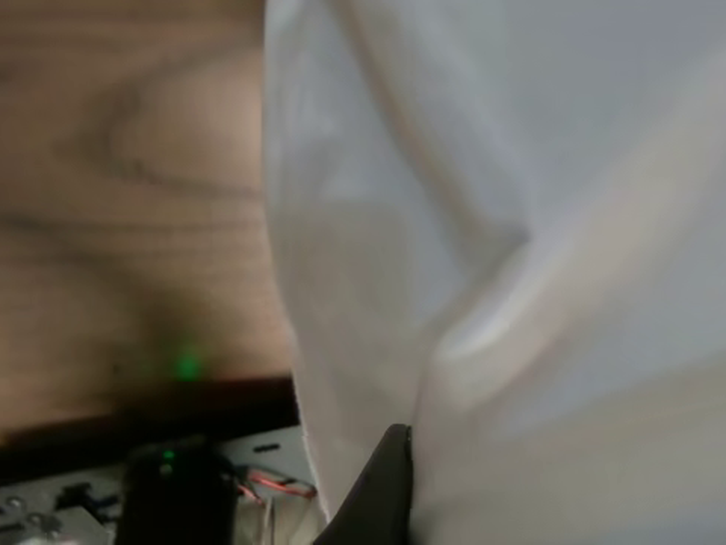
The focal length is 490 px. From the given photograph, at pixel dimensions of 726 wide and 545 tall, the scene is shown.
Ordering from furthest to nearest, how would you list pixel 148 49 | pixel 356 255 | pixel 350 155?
pixel 356 255 > pixel 350 155 > pixel 148 49

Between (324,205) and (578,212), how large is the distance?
12.3 cm

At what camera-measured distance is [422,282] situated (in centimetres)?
24.1

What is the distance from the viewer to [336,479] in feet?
0.96

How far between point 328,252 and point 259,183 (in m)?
0.04

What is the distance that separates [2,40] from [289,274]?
138 mm

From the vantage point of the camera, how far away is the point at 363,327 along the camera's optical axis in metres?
0.25

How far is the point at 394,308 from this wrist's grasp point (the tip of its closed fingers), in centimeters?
15.2

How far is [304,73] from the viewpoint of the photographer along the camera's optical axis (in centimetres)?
19.9

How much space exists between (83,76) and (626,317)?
255 millimetres

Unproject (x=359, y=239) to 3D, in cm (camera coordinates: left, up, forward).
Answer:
(0.1, 1.6, 23.8)

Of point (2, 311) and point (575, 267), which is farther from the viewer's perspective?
point (2, 311)

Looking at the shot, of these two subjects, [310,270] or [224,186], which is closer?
[224,186]

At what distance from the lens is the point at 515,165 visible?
222 mm

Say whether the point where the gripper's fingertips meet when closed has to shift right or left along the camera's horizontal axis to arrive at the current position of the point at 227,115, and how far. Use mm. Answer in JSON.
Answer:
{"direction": "left", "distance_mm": 63}

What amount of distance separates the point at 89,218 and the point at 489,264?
0.600 feet

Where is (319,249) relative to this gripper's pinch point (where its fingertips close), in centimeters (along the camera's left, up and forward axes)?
(2.9, 4.5, 14.7)

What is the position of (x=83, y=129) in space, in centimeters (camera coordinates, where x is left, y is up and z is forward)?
(11.0, 5.7, 20.5)

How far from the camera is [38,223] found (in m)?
0.23

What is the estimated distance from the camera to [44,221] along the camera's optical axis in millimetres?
228

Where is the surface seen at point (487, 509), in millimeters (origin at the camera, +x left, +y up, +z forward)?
(-16, -30, 62)

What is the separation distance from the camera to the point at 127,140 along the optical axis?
0.21 meters

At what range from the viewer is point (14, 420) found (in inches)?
11.84

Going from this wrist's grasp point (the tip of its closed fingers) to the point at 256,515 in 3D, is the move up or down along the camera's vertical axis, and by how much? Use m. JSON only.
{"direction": "down", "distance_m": 0.112}

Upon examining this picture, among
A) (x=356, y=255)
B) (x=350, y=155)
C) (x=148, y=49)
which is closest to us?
(x=148, y=49)

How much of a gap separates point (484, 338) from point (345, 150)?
0.363ft
